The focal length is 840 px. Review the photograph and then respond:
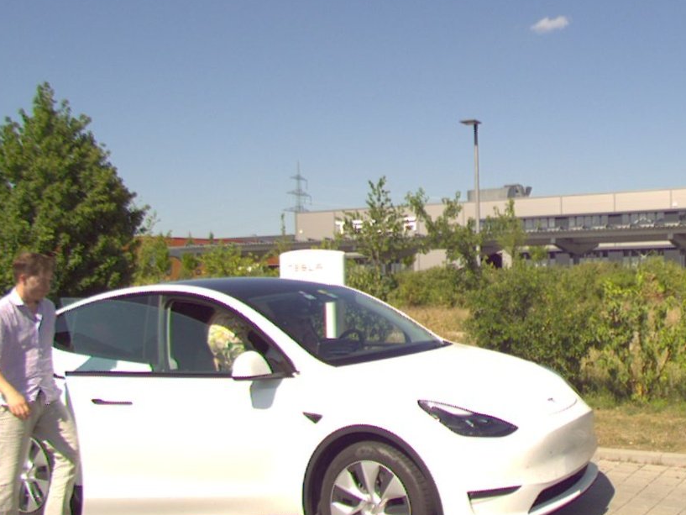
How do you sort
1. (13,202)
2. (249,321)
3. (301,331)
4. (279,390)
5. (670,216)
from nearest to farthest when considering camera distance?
1. (279,390)
2. (249,321)
3. (301,331)
4. (13,202)
5. (670,216)

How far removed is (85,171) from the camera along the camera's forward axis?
67.7 ft

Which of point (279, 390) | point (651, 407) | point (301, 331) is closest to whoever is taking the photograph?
point (279, 390)

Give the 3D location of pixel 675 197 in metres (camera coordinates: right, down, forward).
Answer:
(28.05, -5.01, 67.34)

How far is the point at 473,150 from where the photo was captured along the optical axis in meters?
20.5

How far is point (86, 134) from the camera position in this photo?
20.9 metres

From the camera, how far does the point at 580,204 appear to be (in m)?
72.3

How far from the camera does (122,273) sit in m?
20.6

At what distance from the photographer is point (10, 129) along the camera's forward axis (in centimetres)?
2055

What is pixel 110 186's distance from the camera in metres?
20.7

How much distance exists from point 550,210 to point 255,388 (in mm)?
71919

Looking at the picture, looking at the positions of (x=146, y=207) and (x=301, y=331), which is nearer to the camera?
(x=301, y=331)

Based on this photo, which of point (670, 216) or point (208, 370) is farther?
point (670, 216)

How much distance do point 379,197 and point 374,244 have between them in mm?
2214

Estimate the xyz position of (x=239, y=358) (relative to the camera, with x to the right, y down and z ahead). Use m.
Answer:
(-0.64, 0.64, 5.61)

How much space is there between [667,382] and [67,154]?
15693mm

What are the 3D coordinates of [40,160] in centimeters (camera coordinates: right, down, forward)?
(-628, -197, 1944)

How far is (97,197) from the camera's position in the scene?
793 inches

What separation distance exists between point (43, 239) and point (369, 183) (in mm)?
19740

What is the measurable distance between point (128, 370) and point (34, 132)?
15.8 metres

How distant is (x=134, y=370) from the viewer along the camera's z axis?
5.71 m

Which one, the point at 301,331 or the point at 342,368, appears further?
the point at 301,331

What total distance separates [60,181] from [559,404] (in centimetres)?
1707
